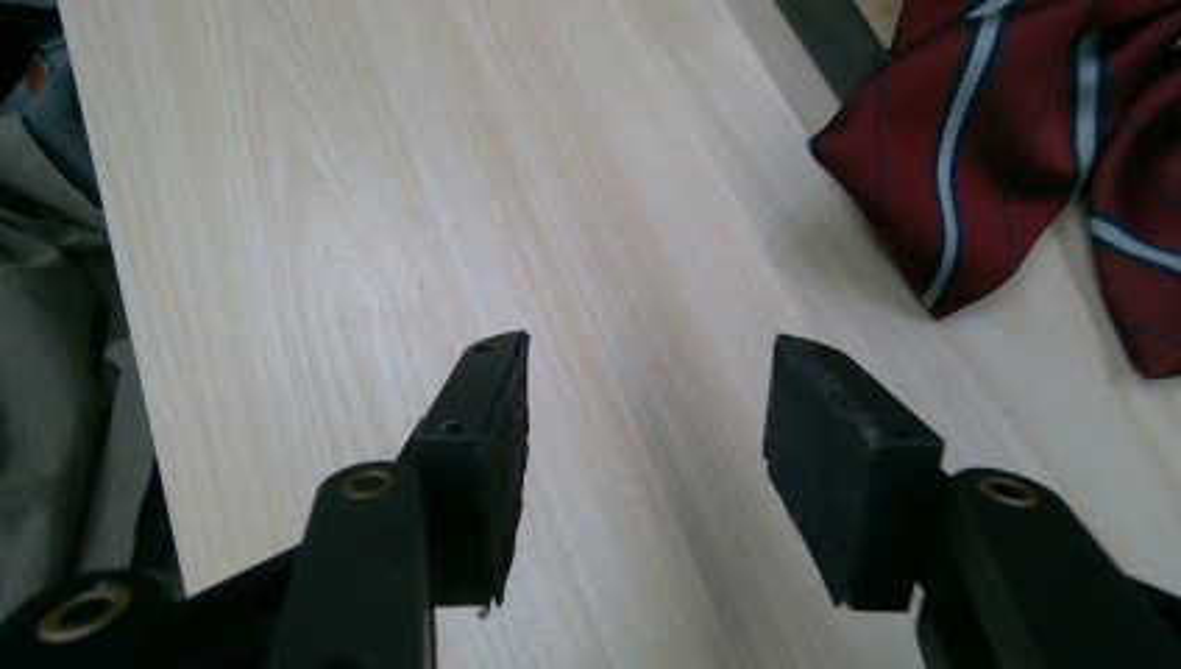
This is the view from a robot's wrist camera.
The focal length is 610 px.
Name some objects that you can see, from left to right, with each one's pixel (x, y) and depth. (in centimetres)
- gray fabric clothing: [76, 447]; 24.6 cm
- red striped necktie: [984, 118]; 14.2 cm

